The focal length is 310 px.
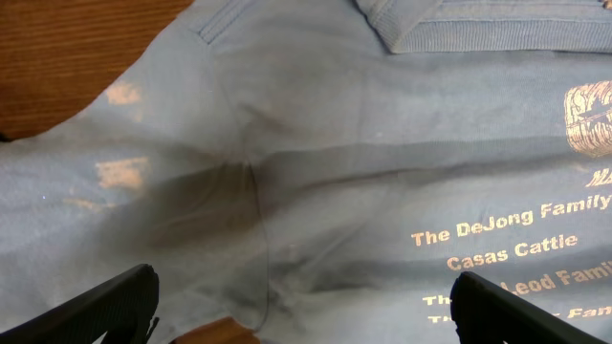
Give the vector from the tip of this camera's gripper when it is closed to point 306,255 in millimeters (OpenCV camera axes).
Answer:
(1, 17, 96)

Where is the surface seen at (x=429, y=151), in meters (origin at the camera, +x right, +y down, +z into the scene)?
(0.071, -0.012, 0.179)

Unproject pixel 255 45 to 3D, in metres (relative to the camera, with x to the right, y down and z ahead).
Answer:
(-0.029, -0.072, 0.174)

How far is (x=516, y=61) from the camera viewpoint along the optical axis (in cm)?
17.0

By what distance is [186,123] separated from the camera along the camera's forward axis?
0.597ft

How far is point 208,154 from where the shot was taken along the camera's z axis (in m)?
0.184

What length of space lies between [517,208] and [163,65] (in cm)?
22.3

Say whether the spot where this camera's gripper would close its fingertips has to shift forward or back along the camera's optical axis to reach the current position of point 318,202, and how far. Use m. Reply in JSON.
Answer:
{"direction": "forward", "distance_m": 0.091}

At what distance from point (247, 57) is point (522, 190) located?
177 mm

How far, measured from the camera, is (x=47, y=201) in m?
0.187

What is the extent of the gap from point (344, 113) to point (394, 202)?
6.0 cm

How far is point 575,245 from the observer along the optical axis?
183 mm

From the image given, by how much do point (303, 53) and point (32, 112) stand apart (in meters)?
0.165

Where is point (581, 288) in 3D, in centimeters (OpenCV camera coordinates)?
(16.7, 7.0, 18.7)

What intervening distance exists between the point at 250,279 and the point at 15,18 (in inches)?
8.03

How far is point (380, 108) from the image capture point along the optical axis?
17.7cm

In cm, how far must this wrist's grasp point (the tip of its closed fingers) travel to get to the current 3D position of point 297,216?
9.3

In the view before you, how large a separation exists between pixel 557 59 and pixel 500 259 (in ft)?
0.387

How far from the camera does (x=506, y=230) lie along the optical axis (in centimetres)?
18.4

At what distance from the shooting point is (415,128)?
0.178m

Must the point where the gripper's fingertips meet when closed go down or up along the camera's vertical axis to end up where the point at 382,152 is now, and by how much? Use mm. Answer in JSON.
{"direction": "up", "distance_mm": 46}

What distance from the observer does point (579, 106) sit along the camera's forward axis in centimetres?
17.2
